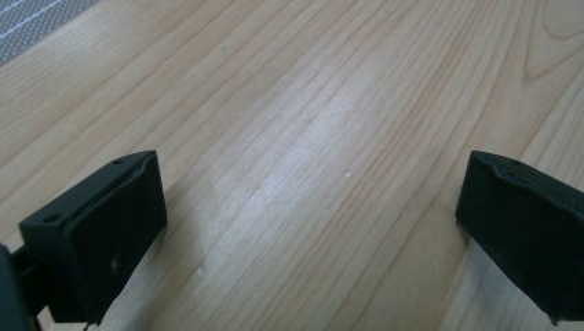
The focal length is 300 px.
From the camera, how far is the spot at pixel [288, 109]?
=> 11.2 cm.
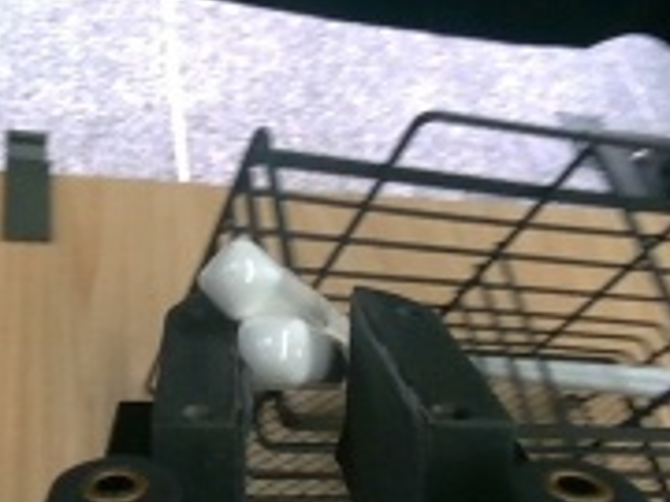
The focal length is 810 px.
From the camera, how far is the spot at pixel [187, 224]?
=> 36.6 cm.
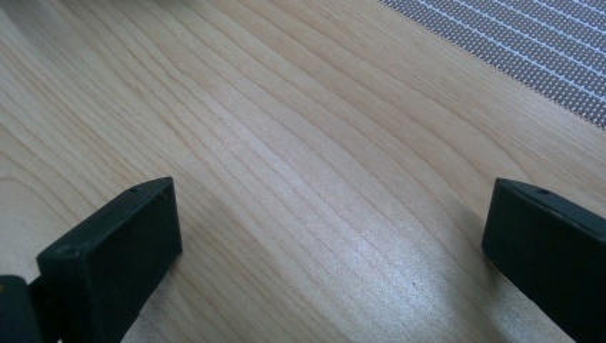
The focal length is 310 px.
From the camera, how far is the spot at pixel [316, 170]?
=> 10.7 cm.
